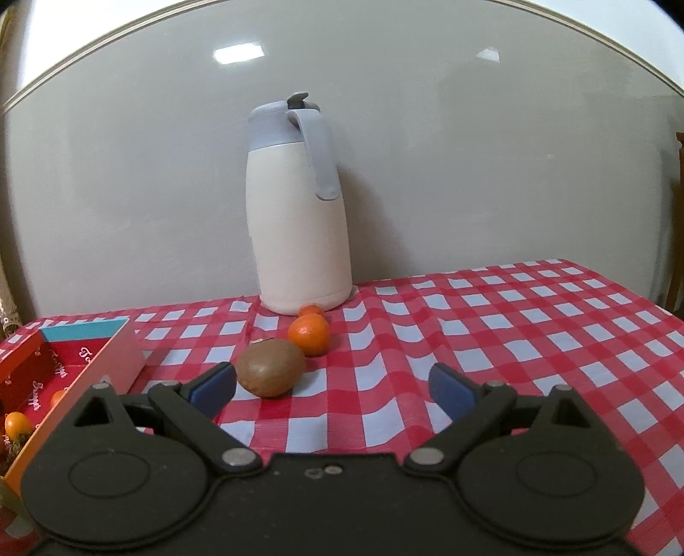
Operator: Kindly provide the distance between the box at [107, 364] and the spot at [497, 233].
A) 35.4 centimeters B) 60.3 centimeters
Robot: B
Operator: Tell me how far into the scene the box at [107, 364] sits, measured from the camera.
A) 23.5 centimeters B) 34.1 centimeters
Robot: A
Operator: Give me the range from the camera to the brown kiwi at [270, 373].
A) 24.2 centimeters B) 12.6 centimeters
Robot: A
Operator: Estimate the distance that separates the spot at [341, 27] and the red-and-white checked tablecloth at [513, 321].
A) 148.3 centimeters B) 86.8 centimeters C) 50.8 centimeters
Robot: C
